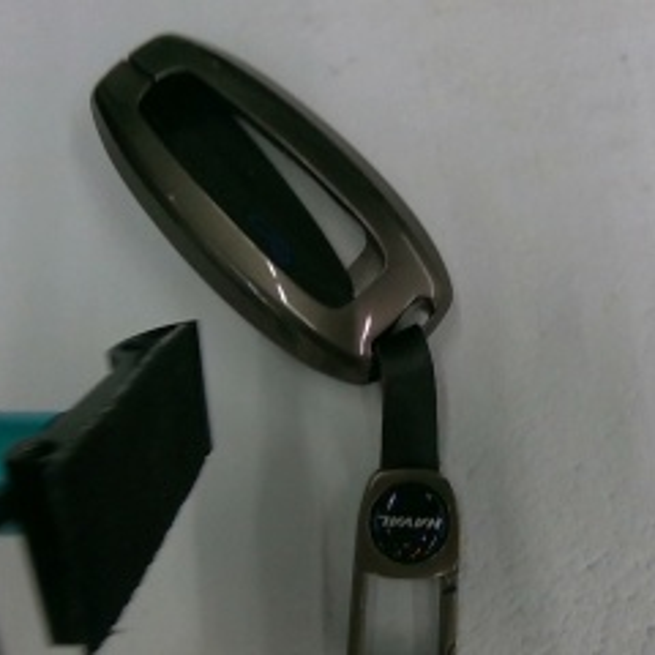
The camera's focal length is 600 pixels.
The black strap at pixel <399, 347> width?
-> 1.0cm
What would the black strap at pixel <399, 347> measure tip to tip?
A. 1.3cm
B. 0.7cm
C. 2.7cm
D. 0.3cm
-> C. 2.7cm
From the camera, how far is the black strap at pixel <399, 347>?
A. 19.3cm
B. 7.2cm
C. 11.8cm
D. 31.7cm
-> C. 11.8cm
